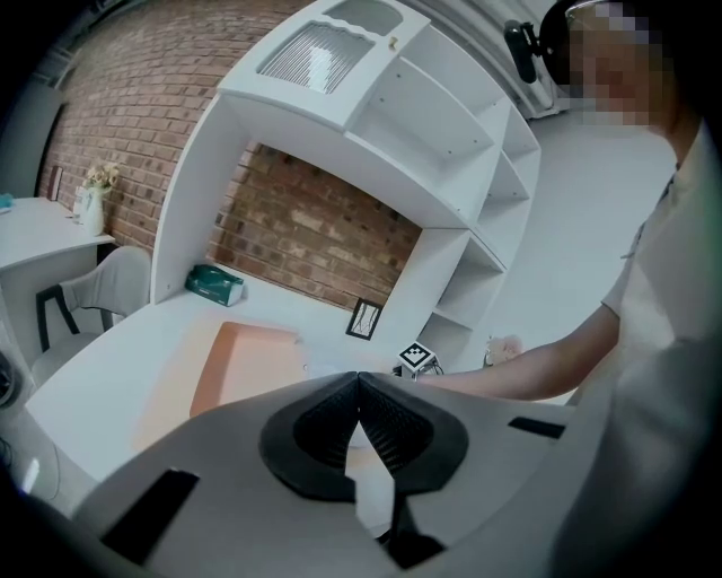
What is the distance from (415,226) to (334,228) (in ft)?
1.169

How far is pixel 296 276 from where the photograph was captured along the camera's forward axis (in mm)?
641

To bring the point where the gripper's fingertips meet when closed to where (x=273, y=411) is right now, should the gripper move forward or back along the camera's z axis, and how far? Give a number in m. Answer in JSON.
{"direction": "back", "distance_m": 0.053}

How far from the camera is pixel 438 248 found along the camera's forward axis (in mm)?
515

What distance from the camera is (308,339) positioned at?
19.87 inches

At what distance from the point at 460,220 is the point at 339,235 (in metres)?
0.423

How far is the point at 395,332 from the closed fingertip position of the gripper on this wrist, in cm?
49.3

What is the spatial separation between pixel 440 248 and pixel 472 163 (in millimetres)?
340

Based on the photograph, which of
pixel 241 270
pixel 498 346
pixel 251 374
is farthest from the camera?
pixel 241 270

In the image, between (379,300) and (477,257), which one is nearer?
(477,257)

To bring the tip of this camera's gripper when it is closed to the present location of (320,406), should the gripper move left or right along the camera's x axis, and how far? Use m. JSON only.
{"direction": "left", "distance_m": 0.025}

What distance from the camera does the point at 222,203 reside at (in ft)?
1.581

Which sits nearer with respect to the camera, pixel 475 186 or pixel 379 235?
pixel 475 186

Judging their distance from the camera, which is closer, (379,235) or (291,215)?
(291,215)

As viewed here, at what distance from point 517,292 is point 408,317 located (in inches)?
18.93

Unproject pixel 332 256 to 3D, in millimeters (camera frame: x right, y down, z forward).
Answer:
(-103, -131, 655)

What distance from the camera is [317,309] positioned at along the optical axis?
620mm

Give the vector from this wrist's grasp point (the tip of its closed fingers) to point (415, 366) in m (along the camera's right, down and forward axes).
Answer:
(0.109, 0.103, 0.212)

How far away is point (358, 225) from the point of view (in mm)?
641

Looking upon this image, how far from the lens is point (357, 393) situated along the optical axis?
98mm

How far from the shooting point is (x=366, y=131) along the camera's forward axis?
467mm

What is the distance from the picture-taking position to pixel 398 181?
0.368 metres

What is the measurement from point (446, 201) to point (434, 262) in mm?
197

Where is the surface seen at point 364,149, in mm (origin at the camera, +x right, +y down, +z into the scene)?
(13, -293, 295)

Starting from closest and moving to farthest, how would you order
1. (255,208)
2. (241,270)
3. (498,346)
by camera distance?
(498,346) → (255,208) → (241,270)

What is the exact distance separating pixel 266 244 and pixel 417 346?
0.599 metres

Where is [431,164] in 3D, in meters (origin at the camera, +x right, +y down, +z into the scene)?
(0.290, -0.501, 0.554)
